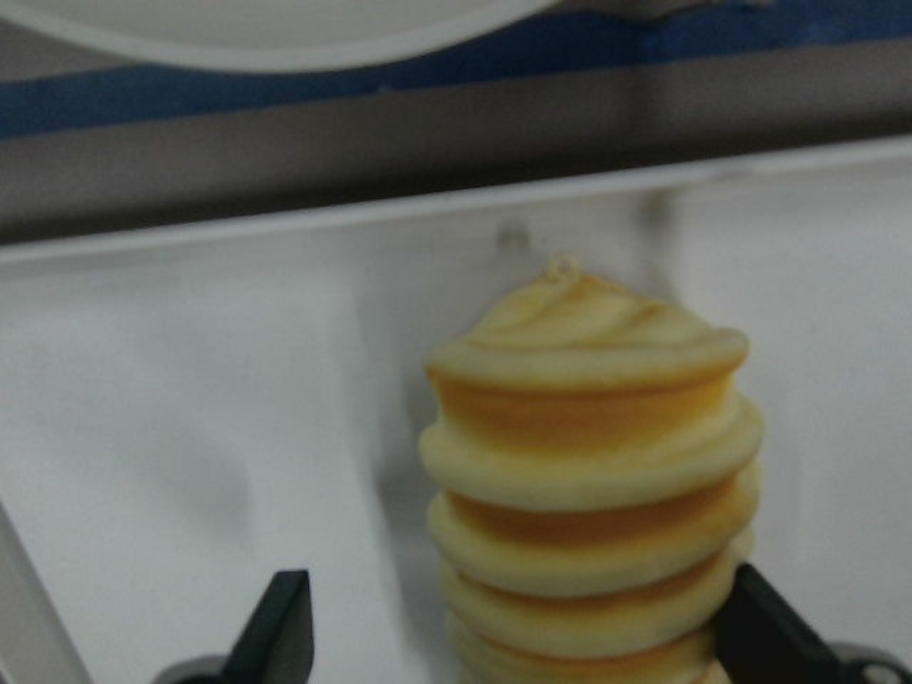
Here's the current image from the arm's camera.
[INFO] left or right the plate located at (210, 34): Left.
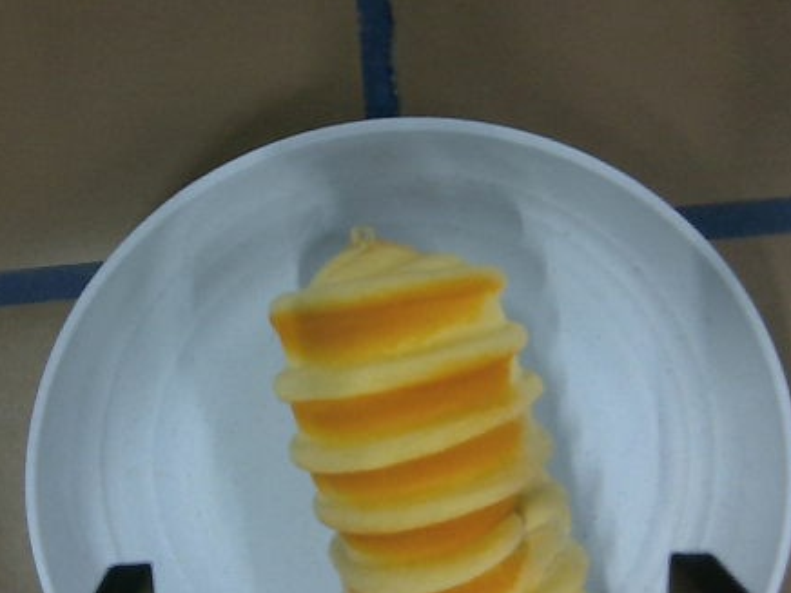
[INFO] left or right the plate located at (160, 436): Left.
